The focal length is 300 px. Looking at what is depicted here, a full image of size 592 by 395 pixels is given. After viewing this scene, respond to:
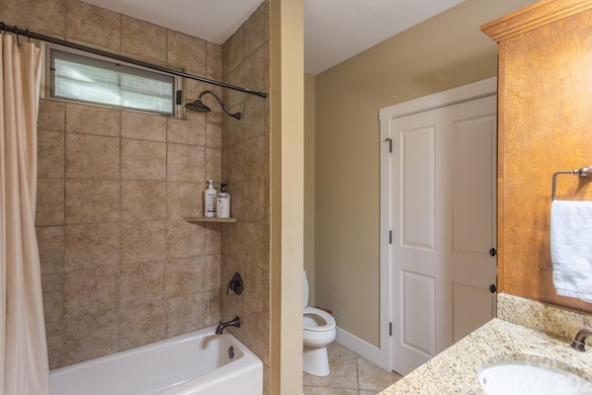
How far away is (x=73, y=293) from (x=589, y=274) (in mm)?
2487

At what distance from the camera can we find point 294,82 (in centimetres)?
174

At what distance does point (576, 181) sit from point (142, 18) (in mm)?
2535

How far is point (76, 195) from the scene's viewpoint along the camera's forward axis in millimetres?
1848

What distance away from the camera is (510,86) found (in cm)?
123

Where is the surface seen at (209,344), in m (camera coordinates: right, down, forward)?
(-0.61, 1.06, 2.19)

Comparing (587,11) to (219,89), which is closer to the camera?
(587,11)

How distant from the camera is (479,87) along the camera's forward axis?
66.6 inches

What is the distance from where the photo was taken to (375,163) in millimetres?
2372

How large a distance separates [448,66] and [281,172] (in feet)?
4.17

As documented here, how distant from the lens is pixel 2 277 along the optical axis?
3.90 feet

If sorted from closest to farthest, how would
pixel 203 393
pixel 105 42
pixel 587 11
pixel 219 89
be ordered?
1. pixel 587 11
2. pixel 203 393
3. pixel 105 42
4. pixel 219 89

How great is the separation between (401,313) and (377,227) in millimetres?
656

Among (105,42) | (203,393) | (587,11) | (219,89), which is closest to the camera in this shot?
(587,11)

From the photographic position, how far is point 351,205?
2.59m

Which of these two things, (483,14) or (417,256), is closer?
(483,14)

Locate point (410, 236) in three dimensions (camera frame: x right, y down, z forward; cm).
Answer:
(83, 28, 213)

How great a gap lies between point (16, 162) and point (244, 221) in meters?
1.15

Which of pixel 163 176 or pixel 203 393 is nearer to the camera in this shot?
pixel 203 393

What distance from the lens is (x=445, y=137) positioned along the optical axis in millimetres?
1903

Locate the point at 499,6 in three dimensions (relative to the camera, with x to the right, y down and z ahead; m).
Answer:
(1.13, -1.06, 1.60)

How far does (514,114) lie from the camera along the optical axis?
121cm

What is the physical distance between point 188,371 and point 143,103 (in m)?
1.87
